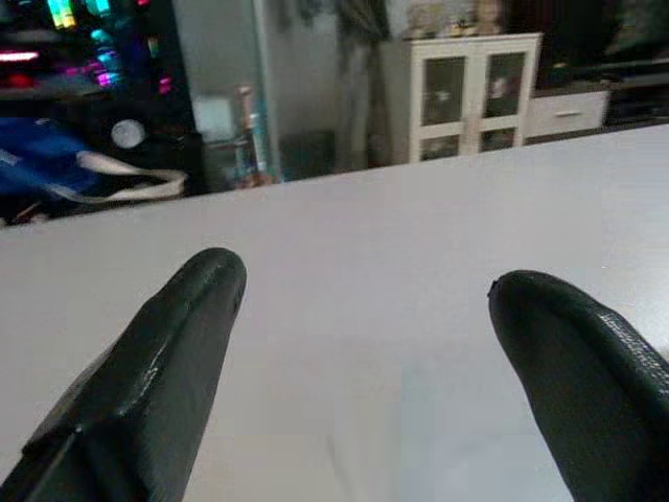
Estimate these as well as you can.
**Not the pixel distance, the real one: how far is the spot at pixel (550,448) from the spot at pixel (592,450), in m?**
0.014 m

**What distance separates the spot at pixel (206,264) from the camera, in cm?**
9.0 cm

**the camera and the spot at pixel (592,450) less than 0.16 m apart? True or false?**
true

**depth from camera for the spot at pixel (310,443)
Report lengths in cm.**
21.5 cm

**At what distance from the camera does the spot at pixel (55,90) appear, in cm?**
81.9 cm

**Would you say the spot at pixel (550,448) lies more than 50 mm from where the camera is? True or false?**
true

